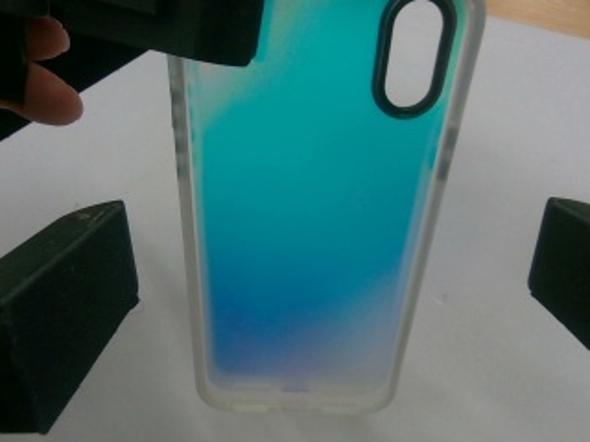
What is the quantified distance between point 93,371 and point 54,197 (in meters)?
0.162

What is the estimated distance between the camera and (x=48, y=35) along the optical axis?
122 mm

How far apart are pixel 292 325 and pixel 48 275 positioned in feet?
0.282

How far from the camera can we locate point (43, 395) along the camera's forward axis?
6.2 centimetres

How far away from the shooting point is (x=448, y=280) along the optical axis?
0.215 m

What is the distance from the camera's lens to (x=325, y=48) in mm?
96

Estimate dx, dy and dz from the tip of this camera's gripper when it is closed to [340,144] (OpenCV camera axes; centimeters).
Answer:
(0.1, -2.7, -0.5)

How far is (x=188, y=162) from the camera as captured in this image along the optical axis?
10.9 cm

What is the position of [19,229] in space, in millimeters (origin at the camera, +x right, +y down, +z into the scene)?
(-212, 6, 312)

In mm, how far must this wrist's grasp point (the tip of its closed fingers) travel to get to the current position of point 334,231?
8

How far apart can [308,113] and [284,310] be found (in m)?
0.065

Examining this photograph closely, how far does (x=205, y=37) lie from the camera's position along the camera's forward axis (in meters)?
0.082

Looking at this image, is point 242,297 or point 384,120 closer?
point 384,120

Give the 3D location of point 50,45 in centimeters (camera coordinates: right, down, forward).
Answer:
(-7.5, -5.4, 12.3)

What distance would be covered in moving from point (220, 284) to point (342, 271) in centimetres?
3.9

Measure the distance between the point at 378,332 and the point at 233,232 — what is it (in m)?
0.062

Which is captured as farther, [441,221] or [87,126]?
[87,126]

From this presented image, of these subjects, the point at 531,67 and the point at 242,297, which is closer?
the point at 242,297

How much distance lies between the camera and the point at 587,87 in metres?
0.277

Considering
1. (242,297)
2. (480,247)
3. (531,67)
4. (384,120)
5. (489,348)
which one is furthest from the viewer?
(531,67)

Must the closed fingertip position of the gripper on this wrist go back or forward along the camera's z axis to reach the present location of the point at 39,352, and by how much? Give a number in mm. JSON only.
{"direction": "back", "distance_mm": 51}

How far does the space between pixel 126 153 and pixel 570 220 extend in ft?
1.087

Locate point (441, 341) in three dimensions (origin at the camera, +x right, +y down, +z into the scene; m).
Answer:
(0.073, 0.060, 0.197)

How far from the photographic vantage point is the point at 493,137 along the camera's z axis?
269 mm

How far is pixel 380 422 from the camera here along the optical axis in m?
0.183

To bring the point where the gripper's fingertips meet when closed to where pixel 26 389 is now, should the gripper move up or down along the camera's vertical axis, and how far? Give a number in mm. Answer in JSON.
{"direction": "down", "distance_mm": 18}

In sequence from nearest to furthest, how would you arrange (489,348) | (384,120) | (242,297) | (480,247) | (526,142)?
(384,120), (242,297), (489,348), (480,247), (526,142)
